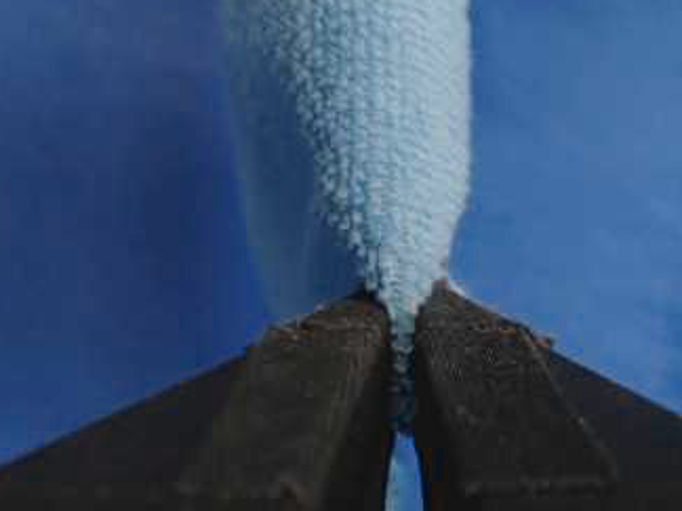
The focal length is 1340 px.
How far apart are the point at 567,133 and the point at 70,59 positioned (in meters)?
0.14

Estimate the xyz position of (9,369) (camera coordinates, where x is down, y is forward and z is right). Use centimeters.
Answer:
(2.9, 34.3, -8.4)

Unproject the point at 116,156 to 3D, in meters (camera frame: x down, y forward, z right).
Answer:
(-0.026, 0.361, -0.060)

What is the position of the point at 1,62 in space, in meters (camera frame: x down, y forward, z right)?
(-0.053, 0.371, -0.093)

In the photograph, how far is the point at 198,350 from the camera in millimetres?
345

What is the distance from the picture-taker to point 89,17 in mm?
375

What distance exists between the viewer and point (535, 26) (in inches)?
14.56

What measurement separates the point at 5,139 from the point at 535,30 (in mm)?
147

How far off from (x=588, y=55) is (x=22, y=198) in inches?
6.21

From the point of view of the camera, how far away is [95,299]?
349 mm

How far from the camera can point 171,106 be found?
0.37 m

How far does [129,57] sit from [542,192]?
0.12m

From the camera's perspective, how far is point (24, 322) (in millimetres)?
347

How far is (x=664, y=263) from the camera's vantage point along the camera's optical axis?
348 millimetres

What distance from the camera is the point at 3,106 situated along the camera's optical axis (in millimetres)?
367

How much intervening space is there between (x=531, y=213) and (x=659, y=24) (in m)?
0.07

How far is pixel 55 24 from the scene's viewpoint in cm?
37.5
